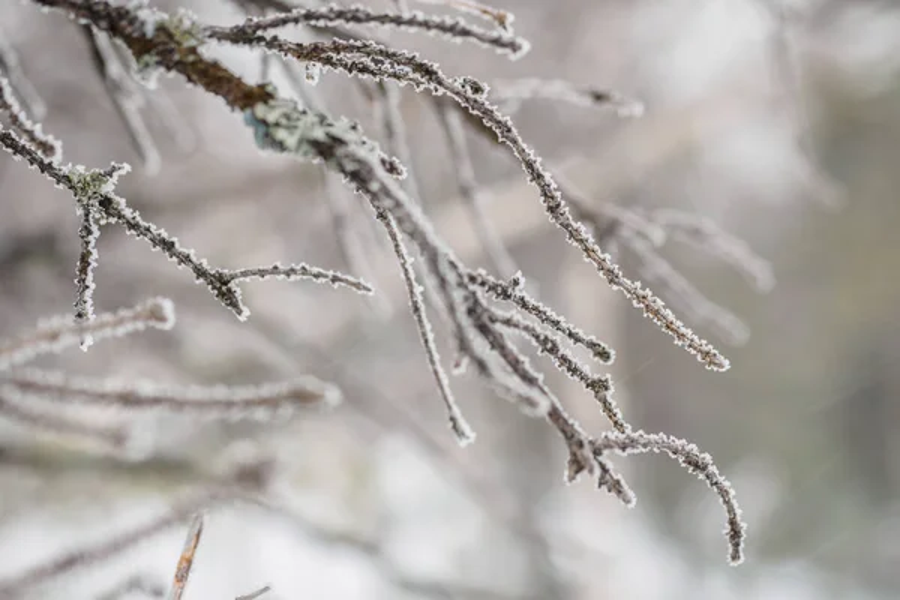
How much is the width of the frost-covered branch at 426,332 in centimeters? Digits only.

0.3

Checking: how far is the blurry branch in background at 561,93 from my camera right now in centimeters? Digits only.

48.4

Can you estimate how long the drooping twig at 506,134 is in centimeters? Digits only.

16.2

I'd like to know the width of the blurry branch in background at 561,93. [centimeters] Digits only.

0.8

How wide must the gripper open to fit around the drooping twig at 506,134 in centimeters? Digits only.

0.5

